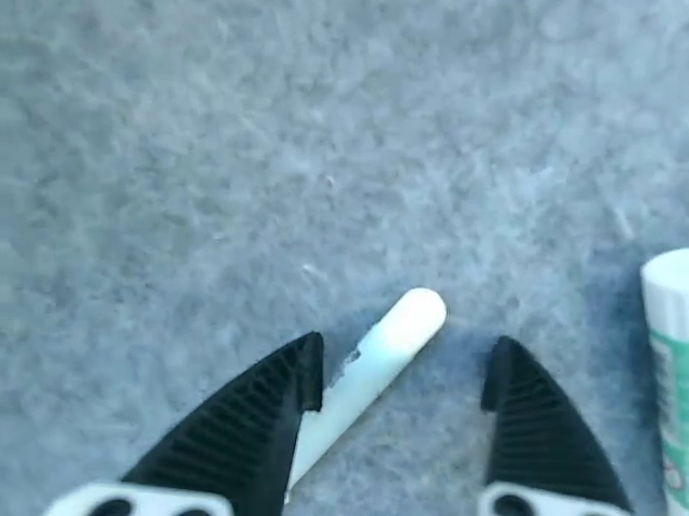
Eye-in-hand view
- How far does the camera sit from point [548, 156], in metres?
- roughly 0.103 metres
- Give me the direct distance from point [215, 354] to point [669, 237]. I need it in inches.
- roughly 4.4 inches
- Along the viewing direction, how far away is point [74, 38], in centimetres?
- roughly 10.6 centimetres
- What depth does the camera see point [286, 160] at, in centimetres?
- roughly 10.9 centimetres
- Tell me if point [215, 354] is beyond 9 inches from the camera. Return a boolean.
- false
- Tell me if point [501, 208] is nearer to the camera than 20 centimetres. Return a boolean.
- true
